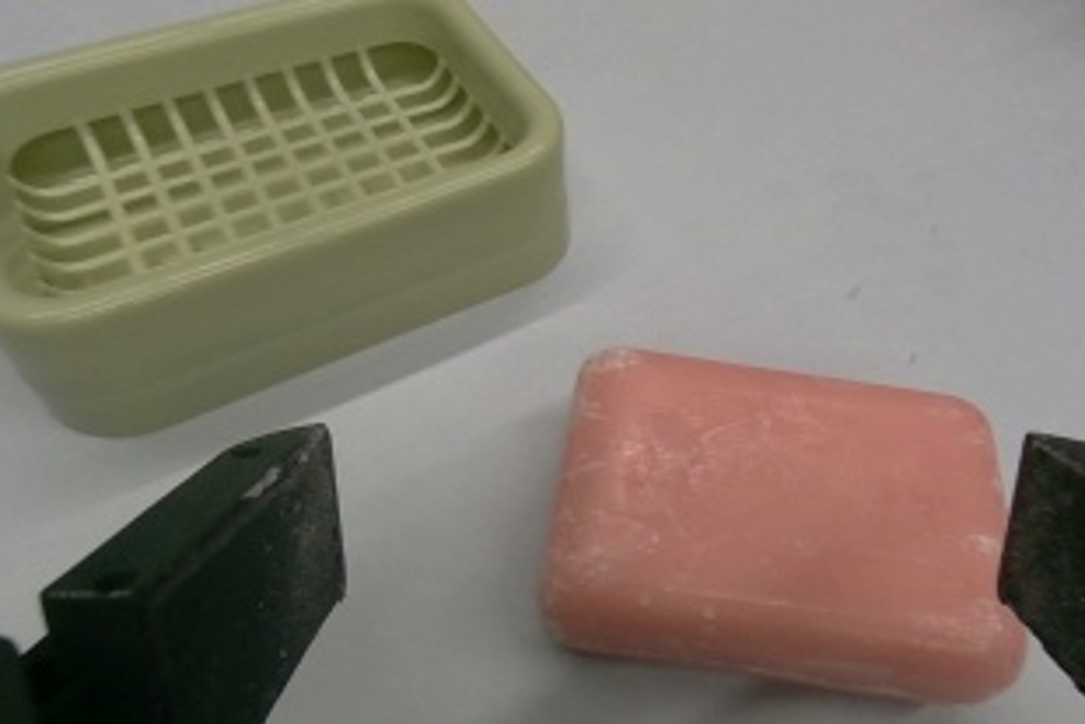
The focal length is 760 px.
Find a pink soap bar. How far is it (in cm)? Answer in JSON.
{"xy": [782, 515], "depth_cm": 12.4}
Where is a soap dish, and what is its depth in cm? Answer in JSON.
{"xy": [253, 183], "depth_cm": 17.3}
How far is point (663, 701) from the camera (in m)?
0.133
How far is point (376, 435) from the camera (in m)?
0.159
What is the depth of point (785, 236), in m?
0.198
